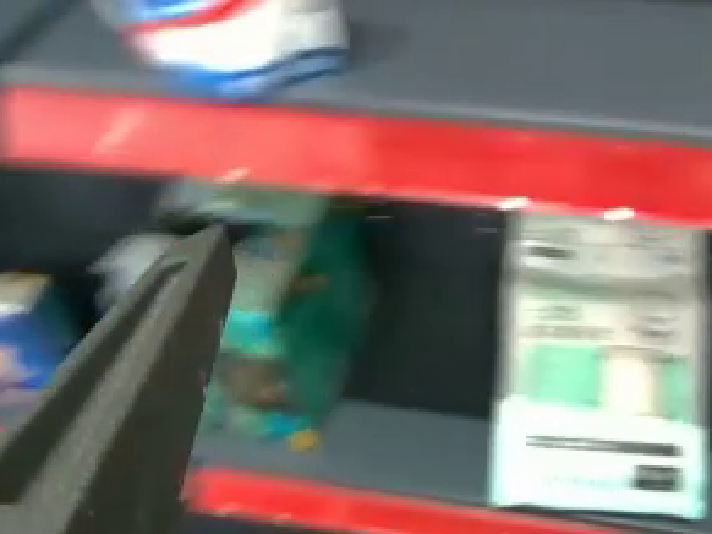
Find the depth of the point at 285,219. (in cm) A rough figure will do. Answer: Approximately 65 cm
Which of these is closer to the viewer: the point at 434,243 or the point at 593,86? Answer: The point at 593,86
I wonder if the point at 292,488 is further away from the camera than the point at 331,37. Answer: Yep
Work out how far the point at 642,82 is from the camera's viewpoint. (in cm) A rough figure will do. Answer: Approximately 40 cm
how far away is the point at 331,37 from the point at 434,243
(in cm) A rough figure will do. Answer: Approximately 40 cm
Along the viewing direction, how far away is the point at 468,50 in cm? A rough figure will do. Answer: Approximately 44 cm
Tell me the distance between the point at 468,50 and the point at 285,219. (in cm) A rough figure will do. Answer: Approximately 25 cm
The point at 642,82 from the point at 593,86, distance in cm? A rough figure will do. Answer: Approximately 3 cm
